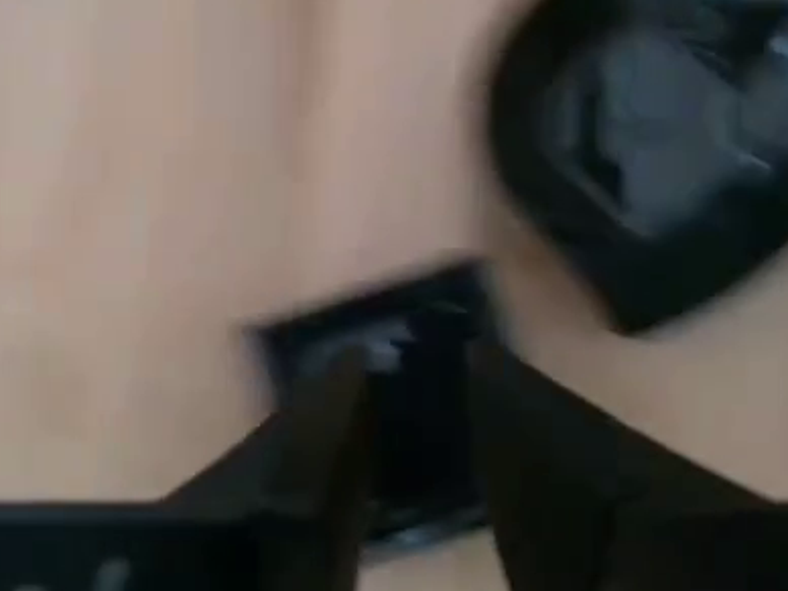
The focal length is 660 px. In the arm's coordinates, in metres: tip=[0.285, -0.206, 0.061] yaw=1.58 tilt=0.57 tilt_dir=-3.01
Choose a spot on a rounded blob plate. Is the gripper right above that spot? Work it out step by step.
Rounded blob plate: pixel (683, 104)
Going straight down, the gripper lands at: (422, 387)
Error right in the image ≈ 0.061 m
Error up in the image ≈ 0.061 m
Image right, in the arm's axes = (cos(yaw), sin(yaw)) = (cos(1.58), sin(1.58)) = (-0.009, 1.000)
Image up, in the arm's axes = (-sin(yaw), cos(yaw)) = (-1.000, -0.009)
Move = error right * image right + error up * image up = 0.061 * (-0.009, 1.000) + 0.061 * (-1.000, -0.009) = (-0.062, 0.060) m
Target = tip + move = (0.285, -0.206) + (-0.062, 0.060) = (0.223, -0.146) m
Distance to move = sqrt((-0.062)^2 + 0.060^2) = 0.086 m
Lined up (within 0.02 m)? 0.086 >= 0.02, so no
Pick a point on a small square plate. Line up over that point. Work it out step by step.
Small square plate: pixel (388, 330)
Going straight down, the gripper lands at: (422, 387)
Error right in the image ≈ -0.008 m
Error up in the image ≈ 0.014 m
Image right, in the arm's axes = (cos(yaw), sin(yaw)) = (cos(1.58), sin(1.58)) = (-0.009, 1.000)
Image up, in the arm's axes = (-sin(yaw), cos(yaw)) = (-1.000, -0.009)
Move = error right * image right + error up * image up = -0.008 * (-0.009, 1.000) + 0.014 * (-1.000, -0.009) = (-0.014, -0.008) m
Target = tip + move = (0.285, -0.206) + (-0.014, -0.008) = (0.271, -0.214) m
Distance to move = sqrt((-0.014)^2 + (-0.008)^2) = 0.016 m
Lined up to begin with (within 0.02 m)? 0.016 < 0.02, so yes
